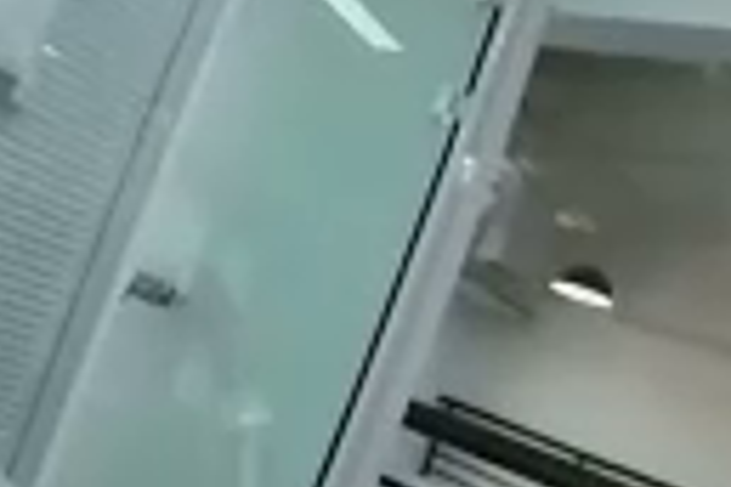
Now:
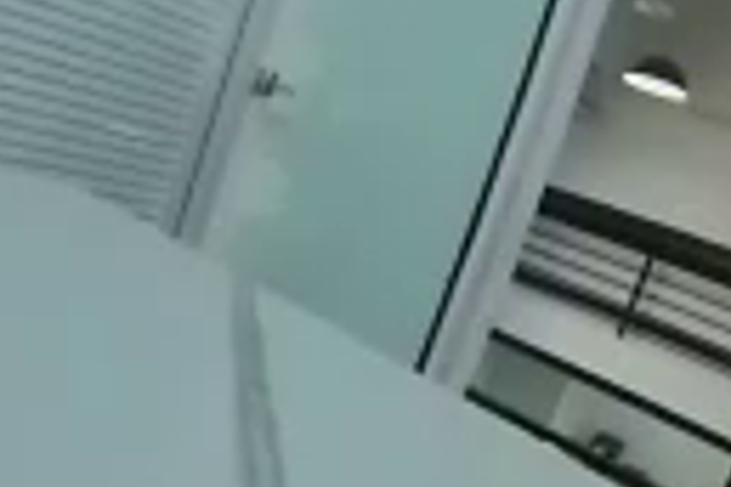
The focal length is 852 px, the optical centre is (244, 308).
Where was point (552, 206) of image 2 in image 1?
[418, 420]
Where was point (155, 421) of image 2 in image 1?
out of view
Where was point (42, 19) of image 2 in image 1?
out of view
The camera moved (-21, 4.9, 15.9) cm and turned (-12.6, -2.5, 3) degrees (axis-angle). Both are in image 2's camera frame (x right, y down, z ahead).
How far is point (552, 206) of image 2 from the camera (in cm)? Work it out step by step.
Match in image 1: (418, 420)
Lens distortion: too large to triangulate
Estimated depth ≈ 231.9 cm
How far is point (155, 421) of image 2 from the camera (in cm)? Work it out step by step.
Match in image 1: out of view, so can't triangulate
Estimated depth ≈ 45.8 cm
